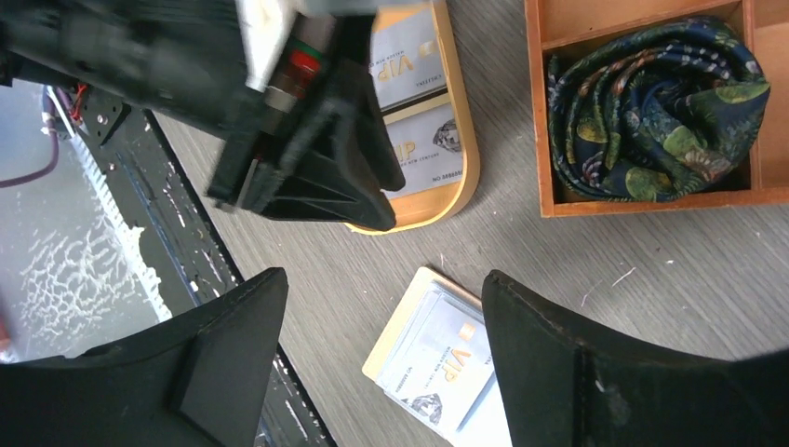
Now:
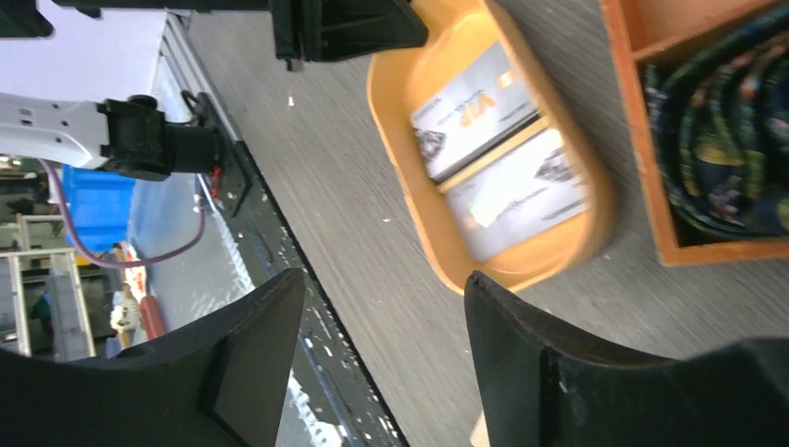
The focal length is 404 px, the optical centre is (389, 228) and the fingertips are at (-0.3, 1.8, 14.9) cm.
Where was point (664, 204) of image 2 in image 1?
[550, 168]
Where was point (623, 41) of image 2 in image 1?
[537, 32]
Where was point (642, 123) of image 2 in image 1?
[542, 101]
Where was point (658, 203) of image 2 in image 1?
[545, 167]
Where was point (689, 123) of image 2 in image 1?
[575, 107]
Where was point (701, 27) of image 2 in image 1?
[593, 34]
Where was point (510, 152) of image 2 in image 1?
[417, 115]
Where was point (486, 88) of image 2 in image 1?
[407, 51]
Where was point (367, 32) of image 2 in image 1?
out of view
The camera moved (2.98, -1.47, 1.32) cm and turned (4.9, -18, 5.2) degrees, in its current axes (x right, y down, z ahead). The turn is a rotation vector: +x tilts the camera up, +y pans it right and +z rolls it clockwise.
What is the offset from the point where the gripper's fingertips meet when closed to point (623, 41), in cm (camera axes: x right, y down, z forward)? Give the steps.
Match in image 1: (537, 32)
Lens distortion: small
Without the rotation = (537, 32) rotated by (-4.9, 18, -5.2) degrees = (674, 23)
Parallax in x = 674 - 623 = 51 px
Pixels from centre = 674 - 389 = 285 px
Depth = (focal length × move right - pixels from centre × move ahead) / parallax = (404 × 2.98 - 285 × 1.32) / 51 = (1203.92 - 376.2) / 51 = 827.72 / 51 = 16.2 cm
Right of the camera ≈ 9.5 cm
Down from the camera ≈ -7.6 cm
Offset = (right, down, depth) - fingertips = (9.5, -7.6, 16.2) - (-0.3, 1.8, 14.9) = (9.8, -9.4, 1.3) cm
Between the fingers? no
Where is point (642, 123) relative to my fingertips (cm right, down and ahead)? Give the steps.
Match in image 1: (542, 101)
Lens distortion: small
Without the rotation = (542, 101) rotated by (-4.9, 18, -5.2) degrees = (692, 97)
Parallax in x = 692 - 642 = 50 px
Pixels from centre = 692 - 389 = 303 px
Depth = (focal length × move right - pixels from centre × move ahead) / parallax = (404 × 2.98 - 303 × 1.32) / 50 = (1203.92 - 399.96) / 50 = 803.96 / 50 = 16.1 cm
Right of the camera = (x - centre x) × depth / focal length = (642 - 389) × 16.1 / 404 = 10.1 cm
Down from the camera = (y - centre y) × depth / focal length = (123 - 228) × 16.1 / 404 = -4.2 cm
Offset = (right, down, depth) - fingertips = (10.1, -4.2, 16.1) - (-0.3, 1.8, 14.9) = (10.4, -6.0, 1.2) cm
Between the fingers? no
